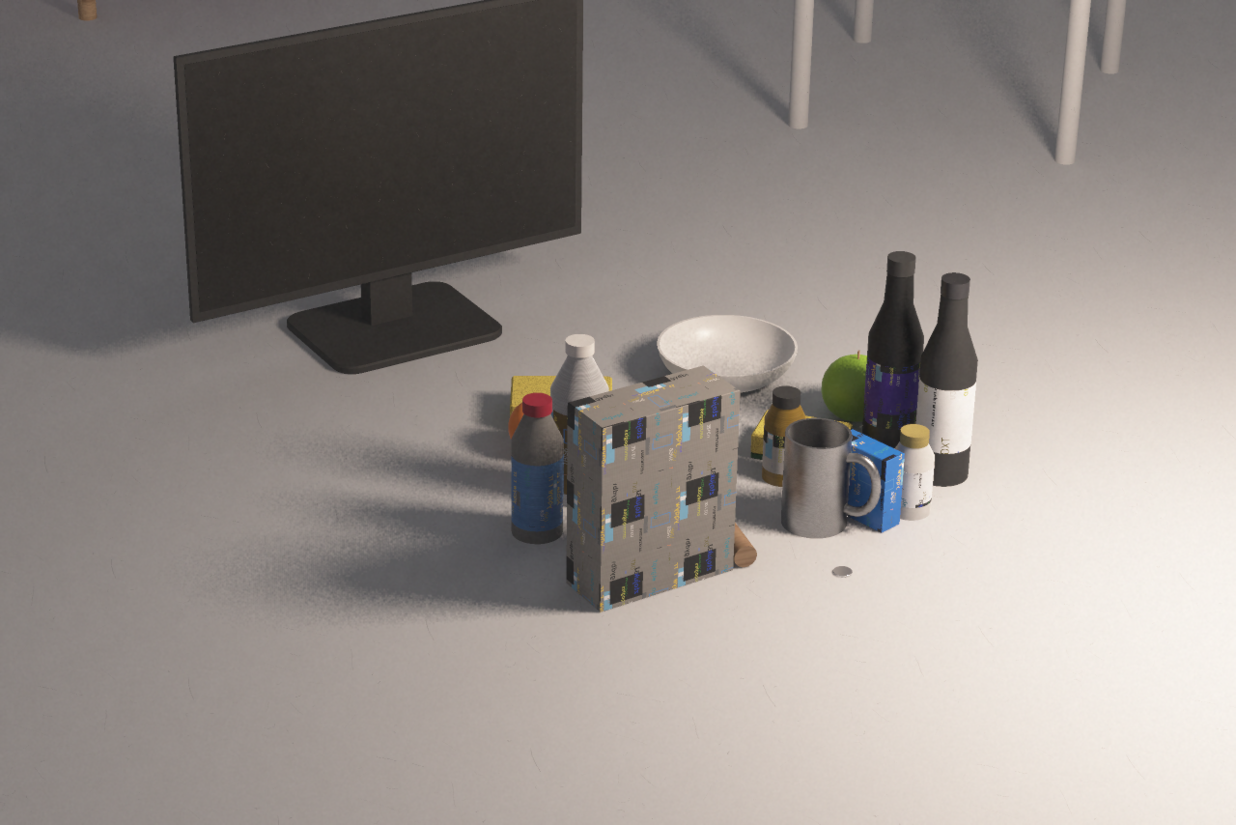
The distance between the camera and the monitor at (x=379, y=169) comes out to 10.2 ft.
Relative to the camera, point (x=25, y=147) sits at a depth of 12.1 ft.
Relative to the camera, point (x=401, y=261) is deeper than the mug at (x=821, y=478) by 1.4 ft.
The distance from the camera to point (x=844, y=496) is 9.1 ft.
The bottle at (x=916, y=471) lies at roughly 9.2 ft from the camera.
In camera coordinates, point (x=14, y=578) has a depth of 8.8 ft.
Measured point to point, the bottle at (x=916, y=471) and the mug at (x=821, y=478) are 0.4 ft apart.
